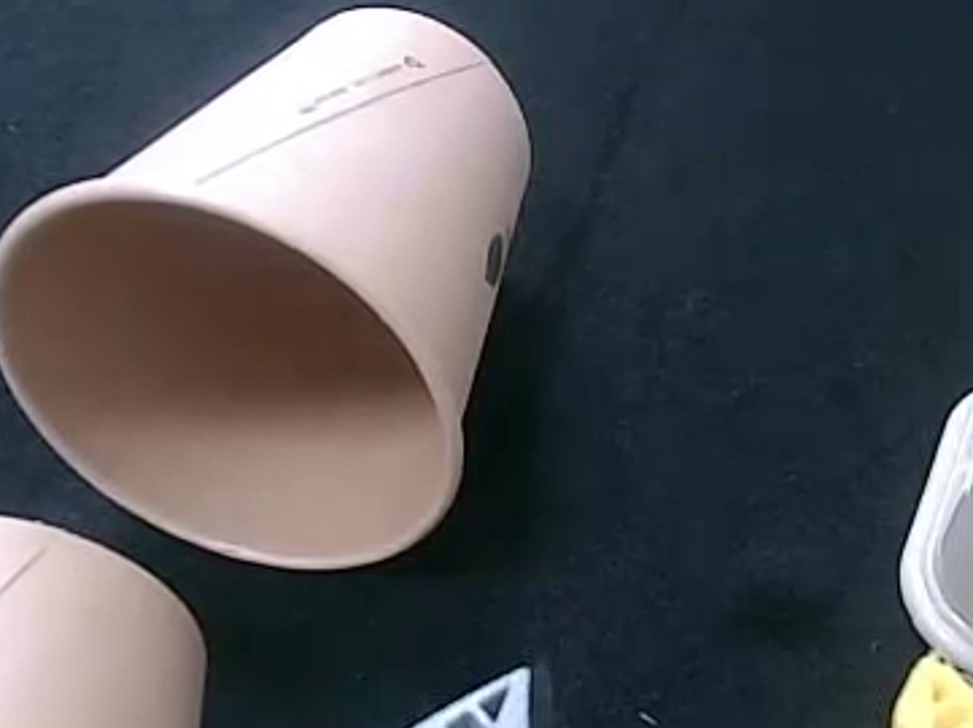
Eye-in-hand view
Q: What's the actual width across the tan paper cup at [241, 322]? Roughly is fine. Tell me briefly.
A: 9 cm, roughly.
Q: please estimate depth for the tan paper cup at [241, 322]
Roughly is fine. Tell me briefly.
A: Looks like 23 cm.
